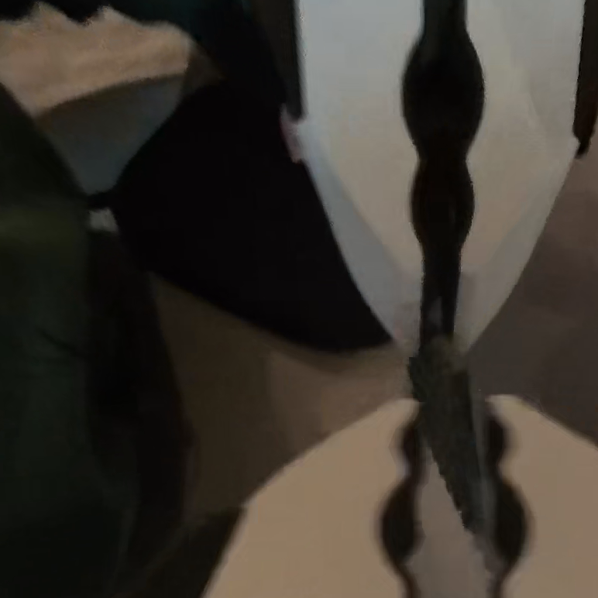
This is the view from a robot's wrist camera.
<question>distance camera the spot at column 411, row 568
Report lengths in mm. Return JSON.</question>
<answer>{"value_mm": 206}</answer>
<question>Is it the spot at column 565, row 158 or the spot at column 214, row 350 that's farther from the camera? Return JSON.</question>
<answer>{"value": "spot at column 214, row 350"}</answer>
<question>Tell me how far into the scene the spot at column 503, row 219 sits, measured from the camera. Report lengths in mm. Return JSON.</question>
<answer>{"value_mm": 141}</answer>
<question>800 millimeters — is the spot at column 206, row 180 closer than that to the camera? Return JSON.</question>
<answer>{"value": true}</answer>
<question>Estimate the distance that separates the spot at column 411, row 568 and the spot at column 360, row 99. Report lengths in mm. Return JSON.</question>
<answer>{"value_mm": 150}</answer>
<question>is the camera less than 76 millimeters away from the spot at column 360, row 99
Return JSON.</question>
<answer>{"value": false}</answer>
